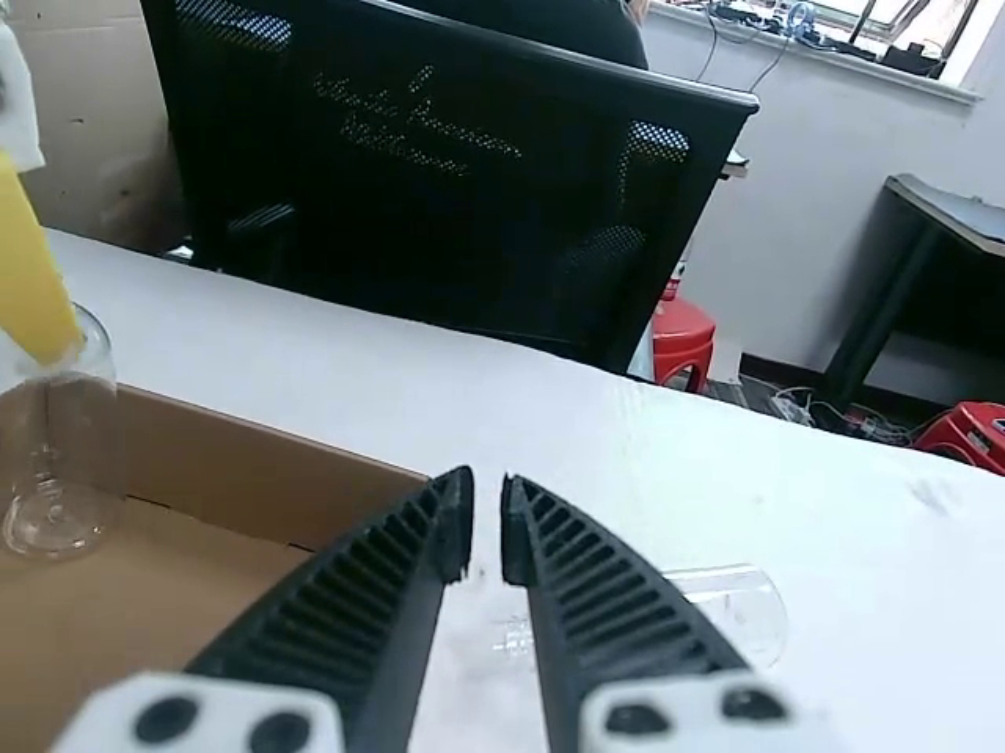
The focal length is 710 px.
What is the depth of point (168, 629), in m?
0.233
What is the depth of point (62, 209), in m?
0.952
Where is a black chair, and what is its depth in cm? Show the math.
Pixel: (440, 203)
Endpoints: (167, 102), (688, 235)
Apparent span = sqrt((688 - 167)^2 + (235 - 102)^2) = 538 px
Actual span ≈ 42.1 cm
Distance from the camera = focal length * actual span / apparent span = 710 * 42.1 / 538 = 55.6 cm
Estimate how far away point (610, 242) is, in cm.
56.6
